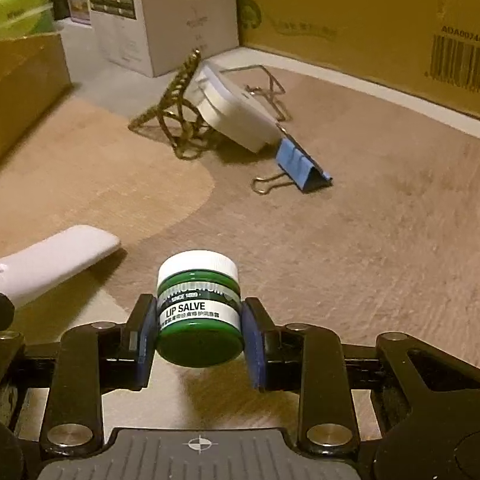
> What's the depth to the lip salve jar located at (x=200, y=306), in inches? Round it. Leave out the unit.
5
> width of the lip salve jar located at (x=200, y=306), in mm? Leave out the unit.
25
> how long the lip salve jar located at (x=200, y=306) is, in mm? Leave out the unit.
37
